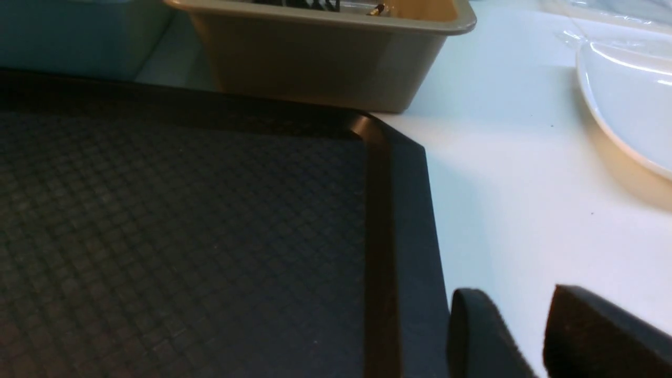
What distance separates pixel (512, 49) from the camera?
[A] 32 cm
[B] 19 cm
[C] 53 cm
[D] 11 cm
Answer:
C
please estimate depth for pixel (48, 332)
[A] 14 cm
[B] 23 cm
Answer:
B
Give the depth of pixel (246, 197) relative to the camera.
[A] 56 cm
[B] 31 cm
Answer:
B
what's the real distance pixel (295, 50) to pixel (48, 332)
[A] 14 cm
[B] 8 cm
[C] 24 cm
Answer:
C
